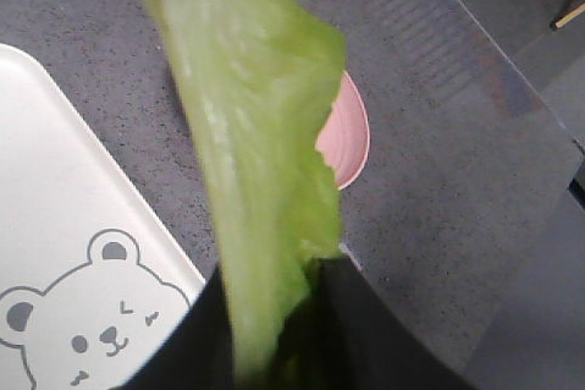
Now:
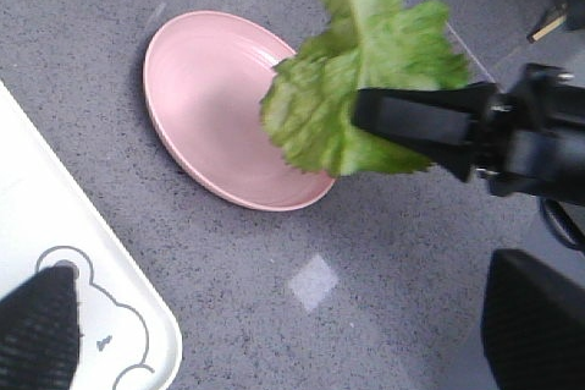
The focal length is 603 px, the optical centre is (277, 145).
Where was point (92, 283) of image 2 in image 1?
[139, 263]
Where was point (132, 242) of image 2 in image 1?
[174, 226]
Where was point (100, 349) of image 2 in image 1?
[148, 323]
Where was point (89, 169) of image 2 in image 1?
[133, 158]
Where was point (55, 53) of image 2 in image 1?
[98, 49]
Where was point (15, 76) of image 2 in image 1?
[62, 72]
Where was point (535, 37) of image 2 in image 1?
[558, 24]
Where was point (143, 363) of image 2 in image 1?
hidden
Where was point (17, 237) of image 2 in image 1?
[71, 221]
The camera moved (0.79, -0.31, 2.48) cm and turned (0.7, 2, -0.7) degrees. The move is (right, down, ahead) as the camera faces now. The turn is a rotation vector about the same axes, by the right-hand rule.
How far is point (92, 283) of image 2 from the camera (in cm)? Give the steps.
Same point in image 1: (139, 263)
Lens distortion: small
Without the rotation = (139, 263) rotated by (-0.7, -2, 0.7) degrees = (115, 270)
Parallax in x = 115 - 92 = 23 px
Pixels from centre = 115 - 277 = -162 px
Depth = (focal length · move right - pixels from centre · move ahead) / parallax = (603 · 0.79 - (-162) · 2.48) / 23 = (476.37 - (-401.76)) / 23 = 878.13 / 23 = 38.2 cm
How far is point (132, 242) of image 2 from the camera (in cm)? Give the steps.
Same point in image 1: (174, 226)
Lens distortion: small
Without the rotation = (174, 226) rotated by (-0.7, -2, 0.7) degrees = (151, 233)
Parallax in x = 151 - 132 = 19 px
Pixels from centre = 151 - 277 = -126 px
Depth = (focal length · move right - pixels from centre · move ahead) / parallax = (603 · 0.79 - (-126) · 2.48) / 19 = (476.37 - (-312.48)) / 19 = 788.85 / 19 = 41.5 cm
